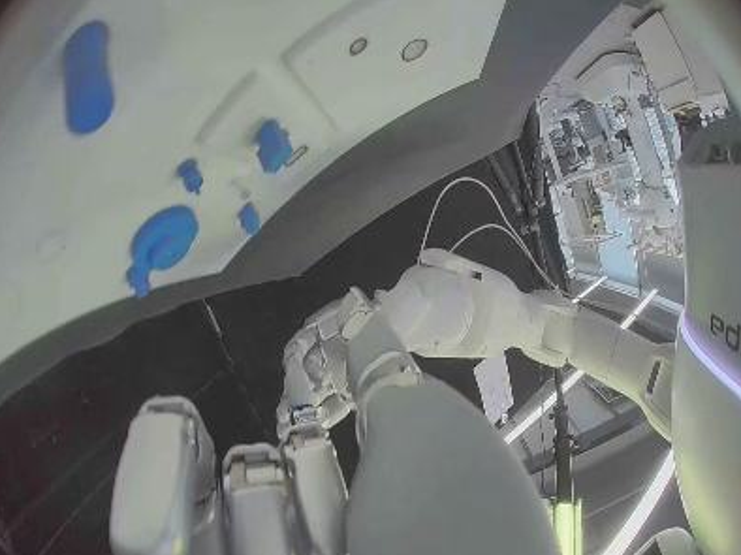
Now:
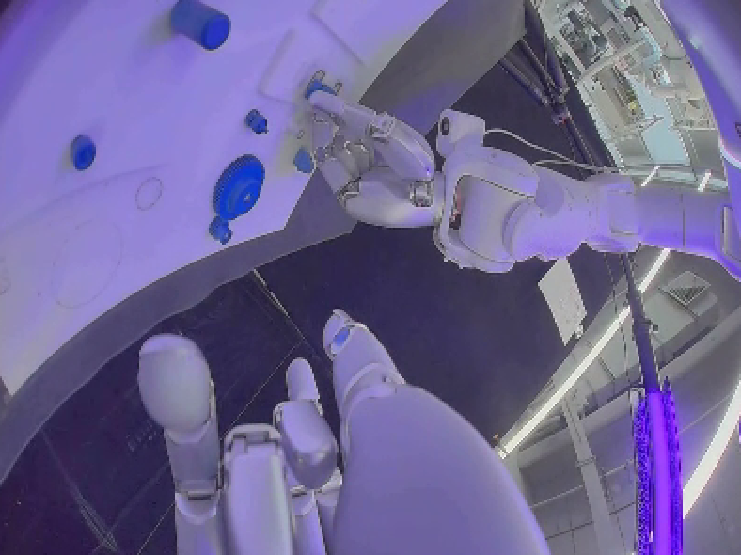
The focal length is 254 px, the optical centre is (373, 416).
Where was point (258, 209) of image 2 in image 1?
[188, 259]
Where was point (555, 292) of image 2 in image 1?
[488, 380]
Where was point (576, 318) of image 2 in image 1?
[503, 406]
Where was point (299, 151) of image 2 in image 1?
[245, 206]
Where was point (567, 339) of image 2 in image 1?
[491, 425]
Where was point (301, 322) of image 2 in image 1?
[232, 349]
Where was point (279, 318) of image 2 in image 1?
[209, 339]
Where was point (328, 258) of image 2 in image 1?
[271, 292]
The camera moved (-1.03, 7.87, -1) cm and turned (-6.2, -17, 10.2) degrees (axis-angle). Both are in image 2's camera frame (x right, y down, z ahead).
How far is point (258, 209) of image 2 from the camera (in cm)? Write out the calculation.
Same point in image 1: (188, 259)
Lens distortion: too large to triangulate
Estimated depth: about 27.1 cm
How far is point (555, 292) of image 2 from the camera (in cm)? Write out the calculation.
Same point in image 1: (488, 380)
Lens distortion: too large to triangulate
Estimated depth: about 97.5 cm
